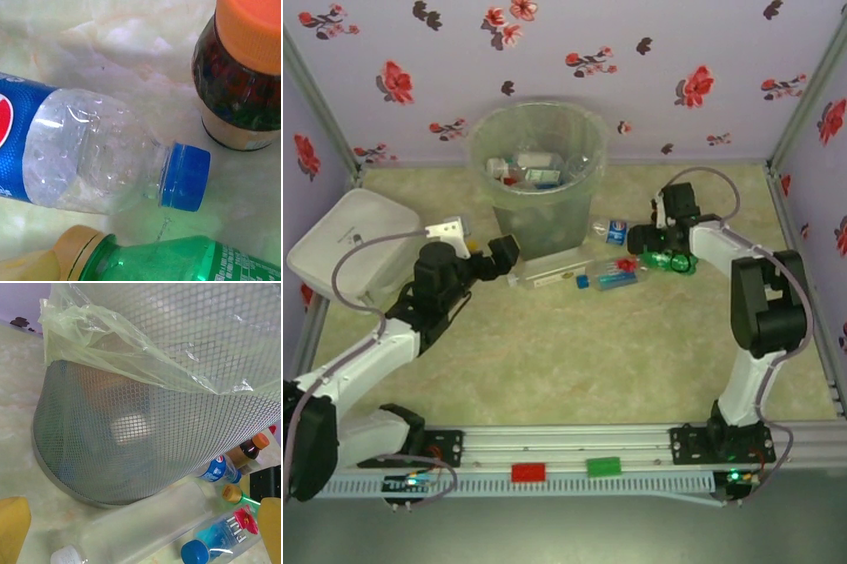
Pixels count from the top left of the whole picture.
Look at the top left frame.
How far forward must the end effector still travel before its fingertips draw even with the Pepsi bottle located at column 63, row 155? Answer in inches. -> Roughly 0.9 inches.
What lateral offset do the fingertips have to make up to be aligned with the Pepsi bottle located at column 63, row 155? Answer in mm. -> Left by 46 millimeters.
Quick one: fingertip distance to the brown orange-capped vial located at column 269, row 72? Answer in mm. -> Roughly 68 millimeters.
